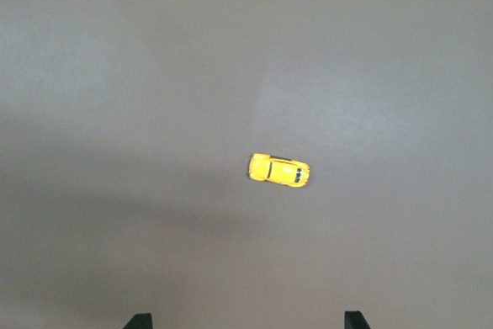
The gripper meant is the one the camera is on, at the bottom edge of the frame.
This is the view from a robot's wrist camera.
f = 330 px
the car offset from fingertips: Right 1 inch, then up 2 inches, then forward 16 inches.
